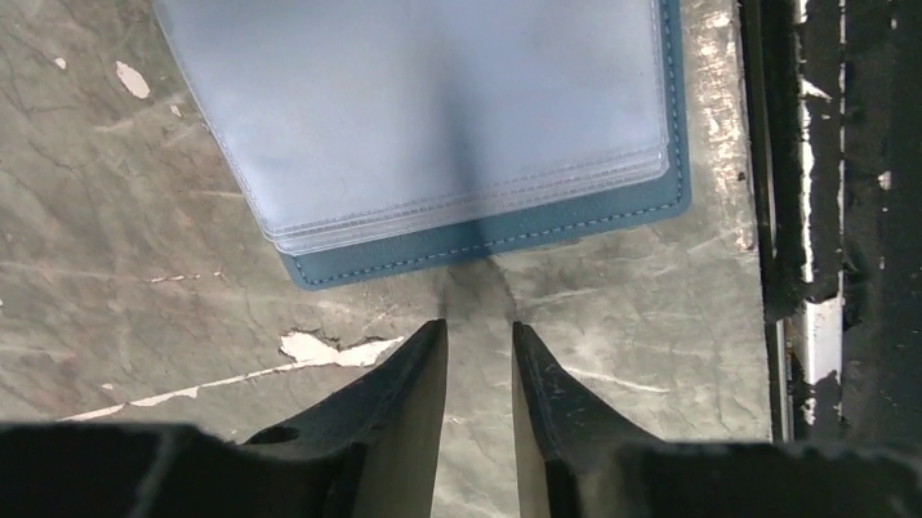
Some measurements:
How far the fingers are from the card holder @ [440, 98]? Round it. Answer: 6 centimeters in a straight line.
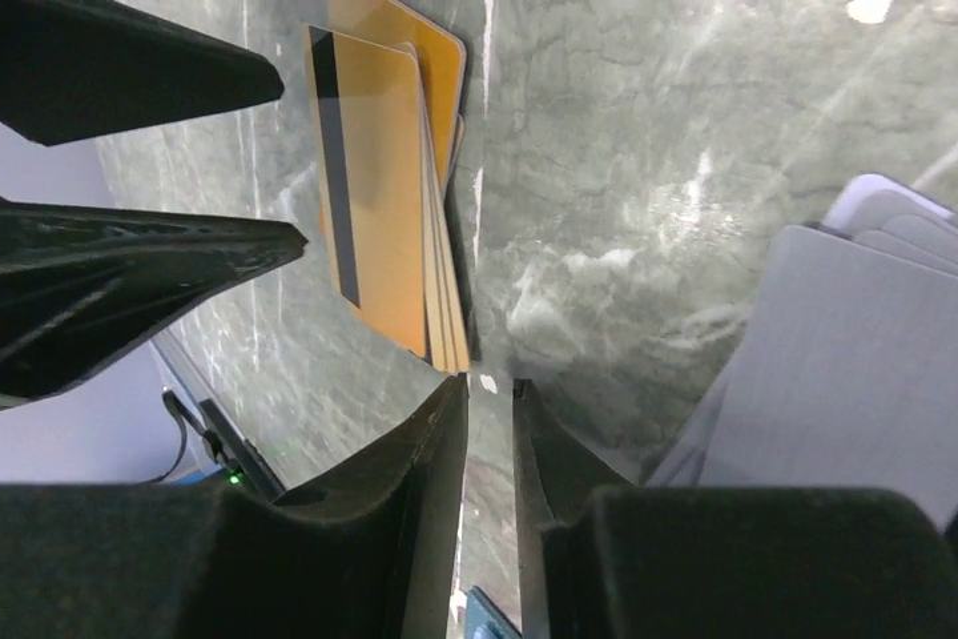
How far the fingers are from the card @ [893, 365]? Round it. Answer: 9 centimeters in a straight line.
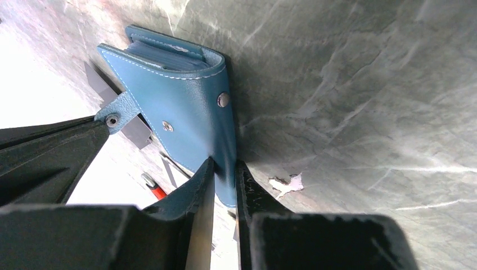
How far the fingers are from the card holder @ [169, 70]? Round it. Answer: 7 centimeters in a straight line.
